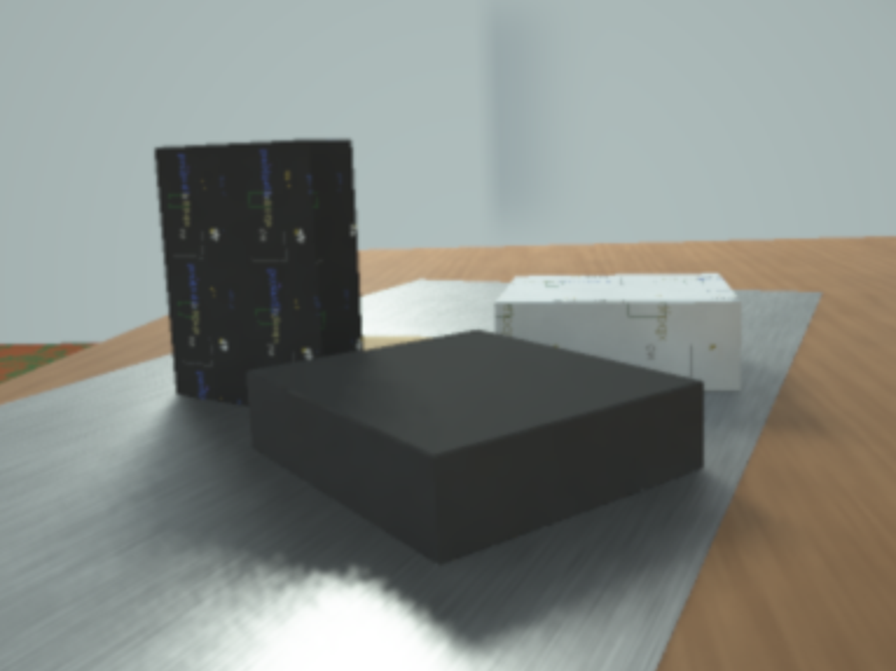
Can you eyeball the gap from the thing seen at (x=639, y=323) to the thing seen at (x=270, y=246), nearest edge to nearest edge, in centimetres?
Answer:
6.3 centimetres
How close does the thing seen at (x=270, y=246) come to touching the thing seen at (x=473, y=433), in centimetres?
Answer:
1.5 centimetres
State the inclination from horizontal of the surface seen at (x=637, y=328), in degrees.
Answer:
90°
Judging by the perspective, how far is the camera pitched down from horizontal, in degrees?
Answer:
12°
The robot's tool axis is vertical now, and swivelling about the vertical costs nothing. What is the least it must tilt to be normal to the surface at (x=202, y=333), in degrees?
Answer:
90°
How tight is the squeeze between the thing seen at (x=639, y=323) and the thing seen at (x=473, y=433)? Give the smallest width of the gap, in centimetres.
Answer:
1.1 centimetres
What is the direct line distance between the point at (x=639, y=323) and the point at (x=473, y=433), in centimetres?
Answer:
17.2 centimetres
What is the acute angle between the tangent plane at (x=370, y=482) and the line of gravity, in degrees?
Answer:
0°
